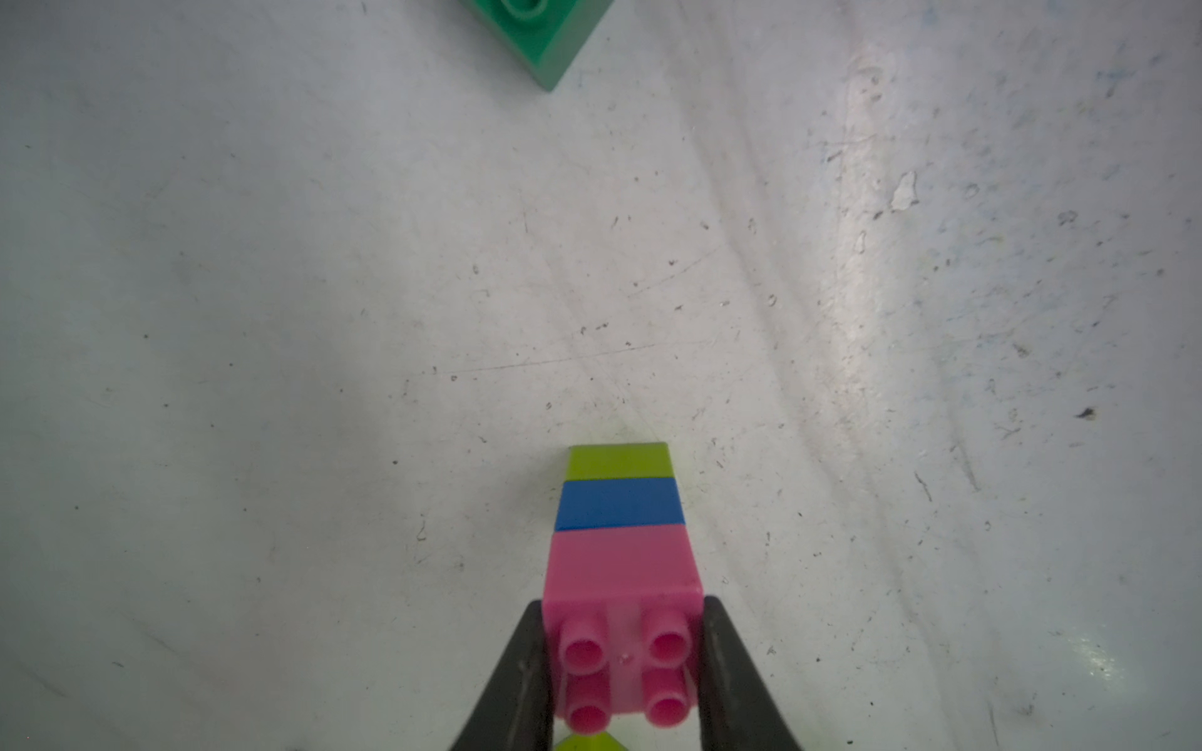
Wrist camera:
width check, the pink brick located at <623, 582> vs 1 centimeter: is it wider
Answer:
Yes
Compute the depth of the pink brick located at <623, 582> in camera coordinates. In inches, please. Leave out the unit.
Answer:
3.3
